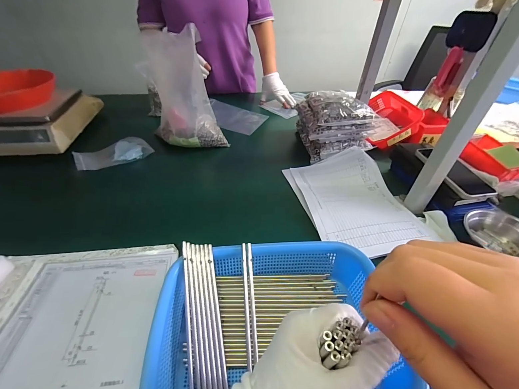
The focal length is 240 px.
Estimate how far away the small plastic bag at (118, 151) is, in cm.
65.9
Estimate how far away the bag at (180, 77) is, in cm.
67.4
